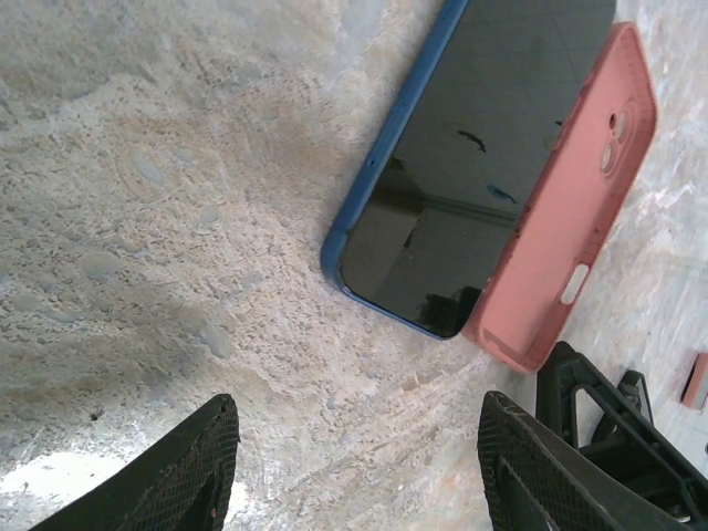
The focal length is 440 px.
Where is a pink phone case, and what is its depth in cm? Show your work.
Location: (517, 320)
Edge pixels: (498, 357), (645, 59)
Size in pixels = sqrt((645 - 498)^2 + (357 - 59)^2) = 332 px
Physical size: about 15.1 cm
Depth = focal length * physical size / size in pixels = 440 * 15.1 / 332 = 20.0 cm
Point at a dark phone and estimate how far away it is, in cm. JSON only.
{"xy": [422, 231], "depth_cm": 13.0}
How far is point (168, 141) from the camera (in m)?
0.086
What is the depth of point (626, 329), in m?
0.321
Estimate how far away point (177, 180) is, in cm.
8.9
